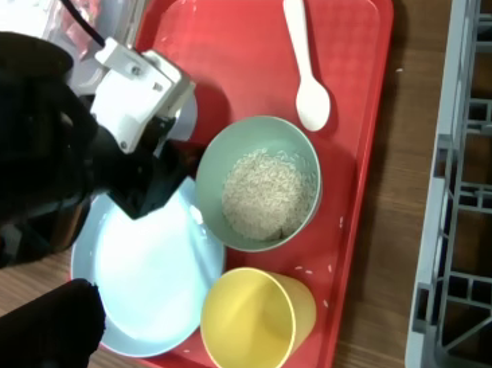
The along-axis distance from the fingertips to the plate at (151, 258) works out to 28 centimeters.
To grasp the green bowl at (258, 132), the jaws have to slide left.
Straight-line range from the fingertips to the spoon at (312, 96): 34 centimeters.
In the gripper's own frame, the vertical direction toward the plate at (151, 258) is down.
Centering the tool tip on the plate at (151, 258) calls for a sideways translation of 16 centimeters left.
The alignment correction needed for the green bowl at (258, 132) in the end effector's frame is 4 centimeters left and 9 centimeters down.
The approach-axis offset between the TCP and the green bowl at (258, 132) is 30 centimeters.
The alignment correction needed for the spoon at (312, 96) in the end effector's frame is 1 centimeter right and 6 centimeters down.
